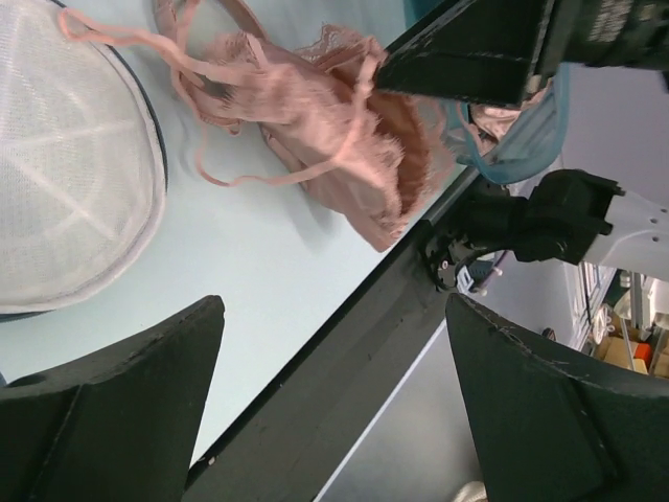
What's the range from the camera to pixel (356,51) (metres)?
About 0.230 metres from the camera.
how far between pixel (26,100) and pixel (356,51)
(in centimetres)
Around 17.0 centimetres, point to point.
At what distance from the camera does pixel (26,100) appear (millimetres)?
Maybe 197 millimetres.
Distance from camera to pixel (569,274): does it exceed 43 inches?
no
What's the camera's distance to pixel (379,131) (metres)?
Approximately 0.262 metres.
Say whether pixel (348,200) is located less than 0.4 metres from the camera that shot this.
yes
